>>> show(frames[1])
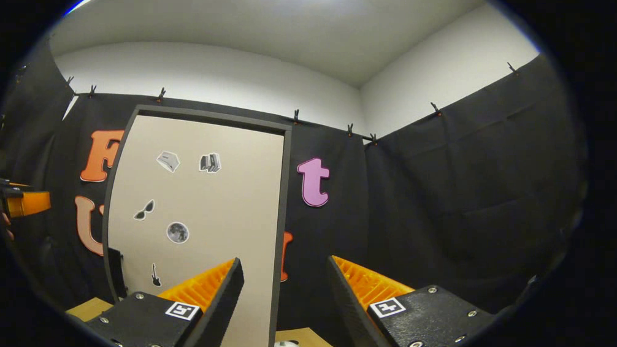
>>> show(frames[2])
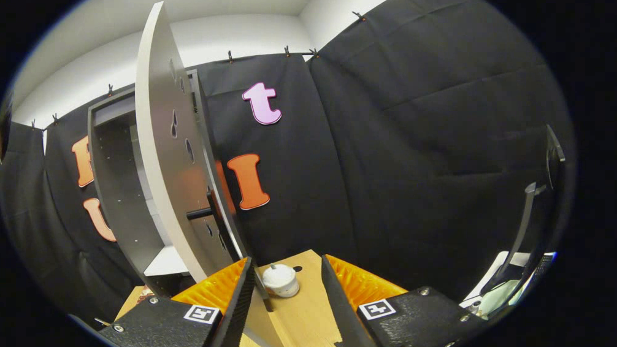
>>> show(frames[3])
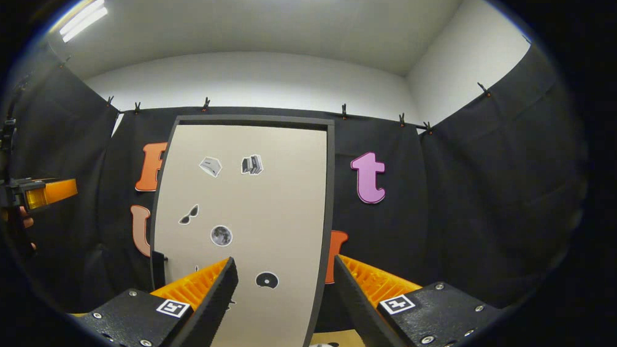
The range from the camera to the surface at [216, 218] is 327 mm.
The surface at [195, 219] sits 318 mm from the camera.
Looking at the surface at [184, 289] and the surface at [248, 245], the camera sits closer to the surface at [184, 289].
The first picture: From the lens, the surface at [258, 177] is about 441 mm away.
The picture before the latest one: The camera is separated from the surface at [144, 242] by 393 mm.
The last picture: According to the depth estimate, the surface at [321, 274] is 318 mm from the camera.
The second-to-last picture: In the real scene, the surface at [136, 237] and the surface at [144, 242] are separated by 33 mm, point to point.
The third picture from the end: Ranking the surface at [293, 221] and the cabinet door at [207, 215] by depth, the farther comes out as the surface at [293, 221].
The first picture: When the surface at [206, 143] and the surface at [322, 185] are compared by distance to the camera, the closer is the surface at [206, 143].
